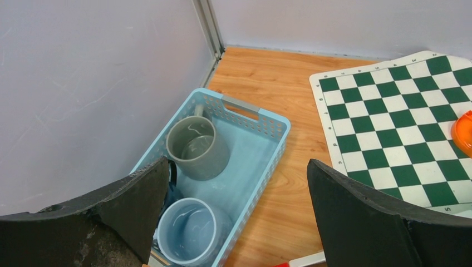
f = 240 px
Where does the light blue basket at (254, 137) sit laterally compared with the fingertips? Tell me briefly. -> Probably 1.2 inches right.
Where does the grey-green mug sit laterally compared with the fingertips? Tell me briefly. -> Probably 3.3 inches left.
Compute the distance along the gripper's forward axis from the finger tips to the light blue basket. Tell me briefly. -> Roughly 8.9 inches.
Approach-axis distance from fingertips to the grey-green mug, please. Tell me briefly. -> Close to 7.9 inches.
